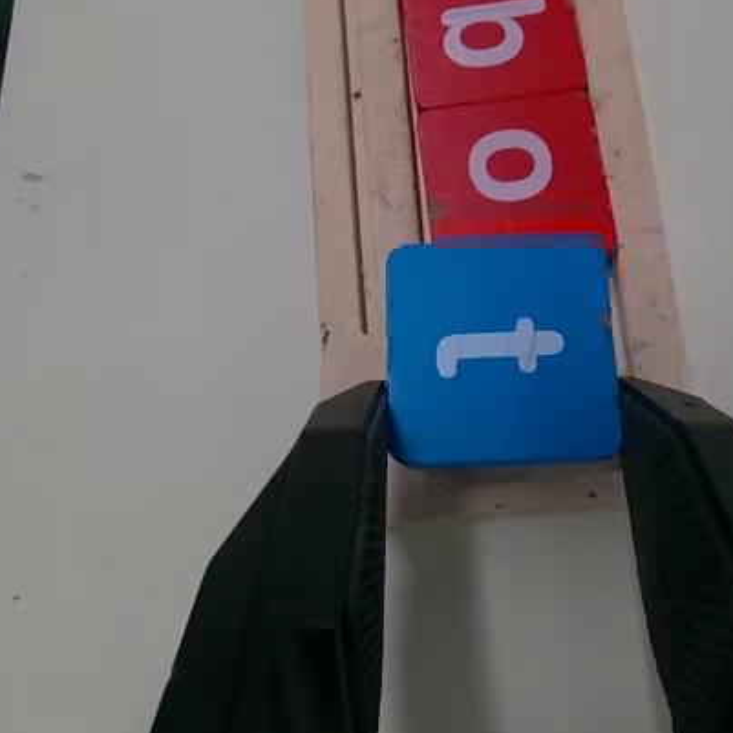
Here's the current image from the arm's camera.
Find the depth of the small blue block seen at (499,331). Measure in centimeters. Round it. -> about 10 centimeters
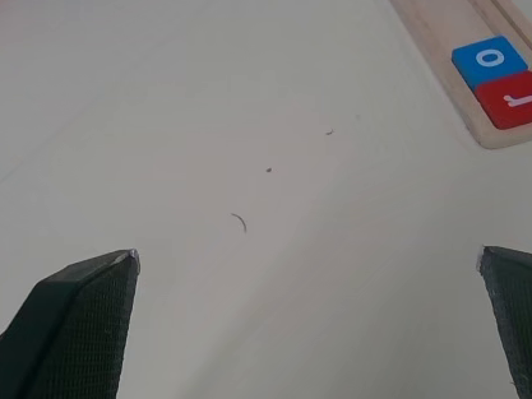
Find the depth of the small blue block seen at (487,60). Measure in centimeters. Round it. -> about 27 centimeters
